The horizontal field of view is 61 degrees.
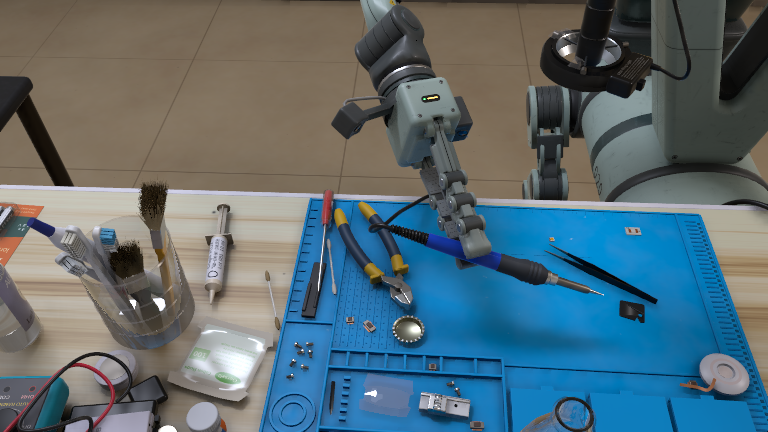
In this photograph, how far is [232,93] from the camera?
2.207 m

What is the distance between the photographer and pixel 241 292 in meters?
0.677

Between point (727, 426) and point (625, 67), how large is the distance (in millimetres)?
317

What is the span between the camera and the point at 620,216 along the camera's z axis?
0.740m

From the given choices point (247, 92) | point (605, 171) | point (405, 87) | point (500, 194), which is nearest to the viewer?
point (405, 87)

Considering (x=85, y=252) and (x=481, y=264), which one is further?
(x=481, y=264)

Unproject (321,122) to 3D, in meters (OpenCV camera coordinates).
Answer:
(-0.200, -0.300, 2.088)

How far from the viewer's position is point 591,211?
0.746m

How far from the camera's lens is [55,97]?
220.8cm

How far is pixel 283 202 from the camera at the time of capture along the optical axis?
0.769m

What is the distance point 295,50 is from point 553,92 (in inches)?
52.46

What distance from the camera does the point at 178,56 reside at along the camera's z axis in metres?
2.373

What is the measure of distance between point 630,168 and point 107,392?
2.716ft

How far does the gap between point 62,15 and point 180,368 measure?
2452mm

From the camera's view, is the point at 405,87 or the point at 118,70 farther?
the point at 118,70

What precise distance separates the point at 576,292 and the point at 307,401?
292mm

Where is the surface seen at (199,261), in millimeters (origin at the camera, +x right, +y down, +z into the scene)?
(-201, 49, 708)

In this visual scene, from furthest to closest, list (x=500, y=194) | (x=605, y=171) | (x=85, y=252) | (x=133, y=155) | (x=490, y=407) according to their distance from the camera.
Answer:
1. (x=133, y=155)
2. (x=500, y=194)
3. (x=605, y=171)
4. (x=490, y=407)
5. (x=85, y=252)

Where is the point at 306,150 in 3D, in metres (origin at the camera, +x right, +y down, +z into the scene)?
(-0.237, -0.201, 1.993)

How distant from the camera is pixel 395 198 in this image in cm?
77.0

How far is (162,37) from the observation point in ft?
8.092

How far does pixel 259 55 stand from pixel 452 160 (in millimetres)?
1907

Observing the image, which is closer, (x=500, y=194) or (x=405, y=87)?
(x=405, y=87)
